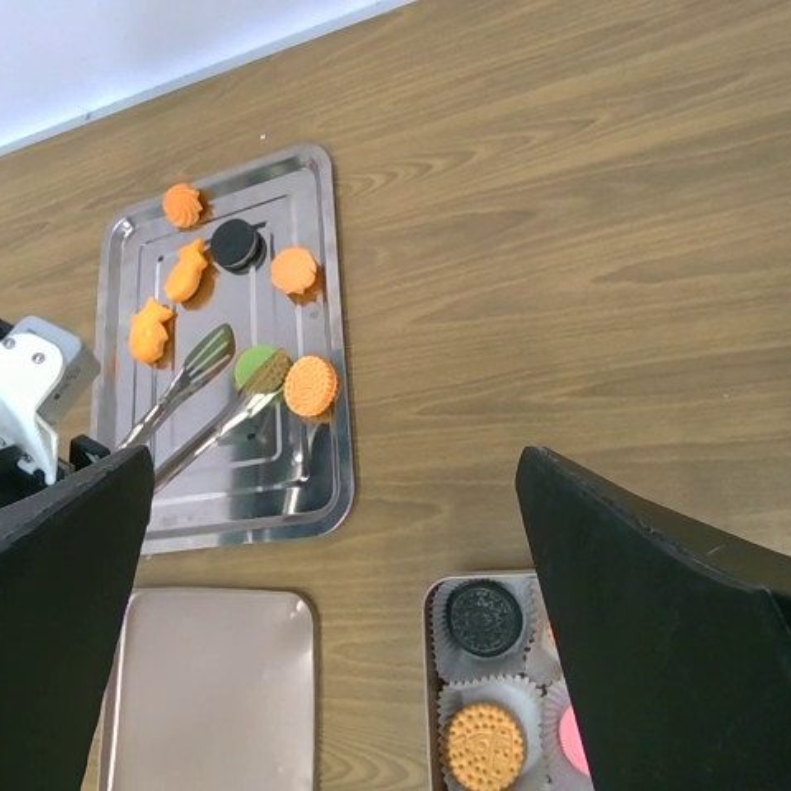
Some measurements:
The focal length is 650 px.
Query: If the gripper visits the round orange cookie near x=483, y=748 and then comes home, is the outward part of the trip rightward as seen from the wrist camera?
Options: yes | no
Result: yes
Query: Which sideways direction, left or right, would not bring the gripper nearer to the round orange cookie as the camera sees it?
Options: left | right
Result: left
